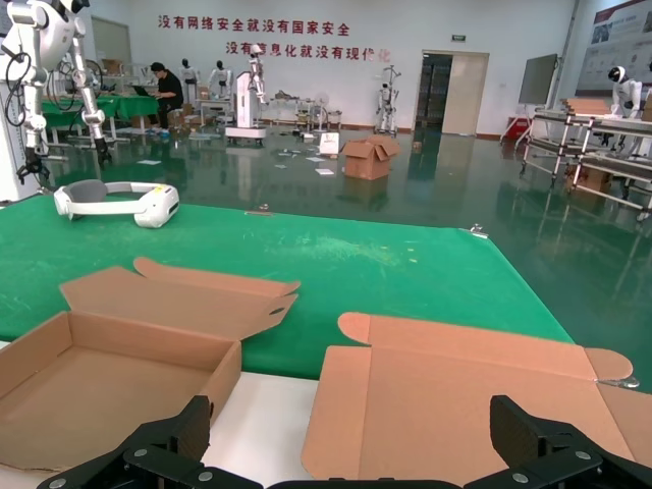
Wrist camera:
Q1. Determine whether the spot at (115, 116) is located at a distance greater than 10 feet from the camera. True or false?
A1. true

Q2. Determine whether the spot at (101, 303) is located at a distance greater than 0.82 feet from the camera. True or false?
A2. true

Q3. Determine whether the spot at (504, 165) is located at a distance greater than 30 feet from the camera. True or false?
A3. false

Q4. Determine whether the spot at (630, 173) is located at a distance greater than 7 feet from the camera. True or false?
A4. true

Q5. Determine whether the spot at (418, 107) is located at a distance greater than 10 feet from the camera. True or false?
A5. true

